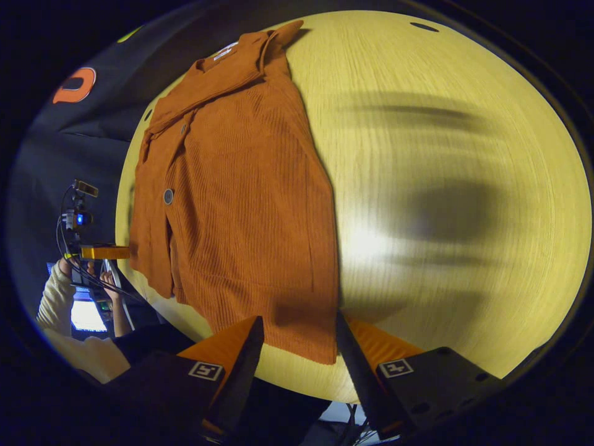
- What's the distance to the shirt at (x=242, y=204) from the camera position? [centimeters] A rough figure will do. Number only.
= 18
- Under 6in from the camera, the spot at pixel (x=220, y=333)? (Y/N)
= Y.
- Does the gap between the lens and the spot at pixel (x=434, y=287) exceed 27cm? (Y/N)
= N.
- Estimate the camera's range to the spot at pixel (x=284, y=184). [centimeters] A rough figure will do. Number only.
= 16
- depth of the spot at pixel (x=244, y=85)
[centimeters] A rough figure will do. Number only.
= 20
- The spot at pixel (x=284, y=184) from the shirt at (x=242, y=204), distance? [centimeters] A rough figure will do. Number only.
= 5
